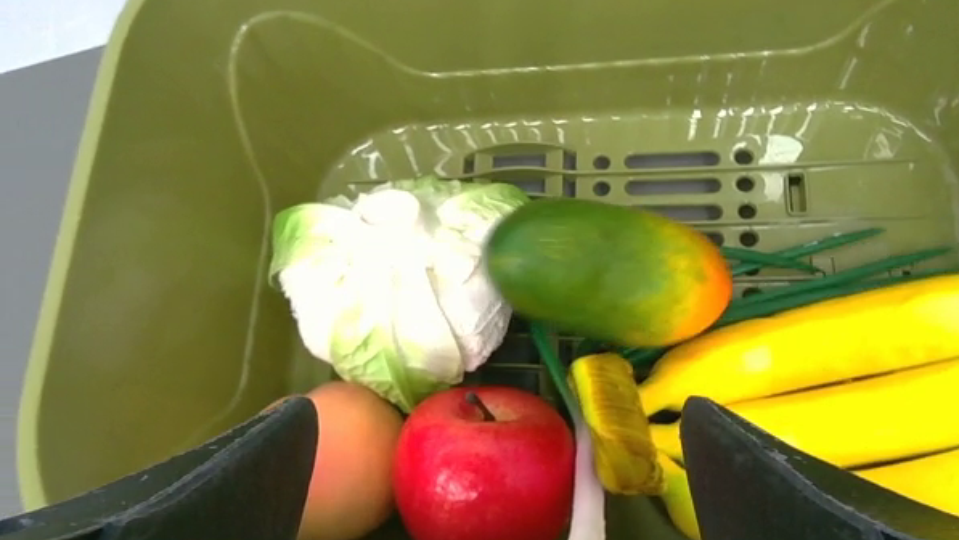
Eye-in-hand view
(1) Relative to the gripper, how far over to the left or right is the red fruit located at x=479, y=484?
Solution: left: 0.9 centimeters
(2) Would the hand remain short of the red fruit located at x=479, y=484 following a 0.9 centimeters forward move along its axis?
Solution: yes
